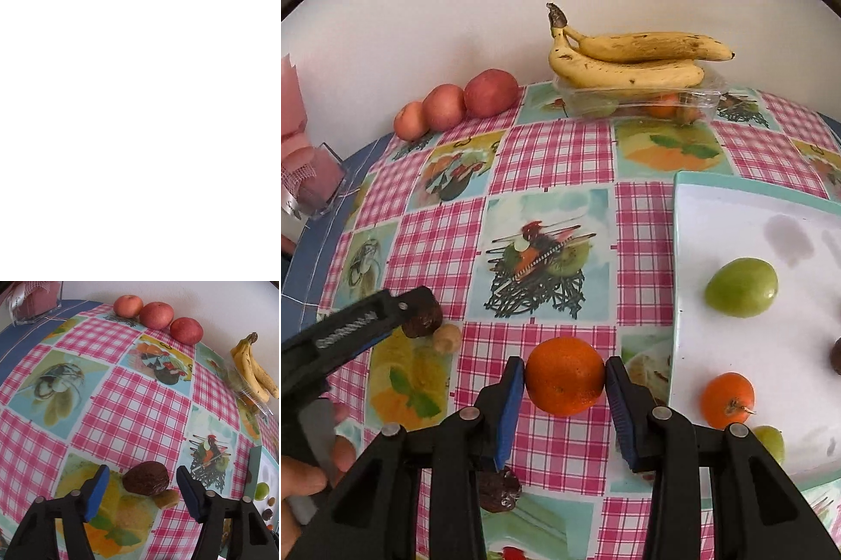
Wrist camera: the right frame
What distance is the surface at [700, 219] from the camera at, in cm?

18.5 cm

How far away from the viewer does the tray at [778, 344] sit, in cm?

13.8 cm

Which one is more in the foreground, the mandarin at [564, 374] or the surface at [376, 228]?

the mandarin at [564, 374]

how far away is the surface at [597, 388] from the camera in this shot
Answer in cm.

10.7 cm

how far away is the surface at [434, 361] from the camera in this shot
Answer in cm.

19.8 cm

How far into the scene is the surface at [466, 373], counting from the camera, in cm?

18.8 cm

How far from the mandarin at [564, 374] is the tray at [778, 344], in cm?

15.9 cm

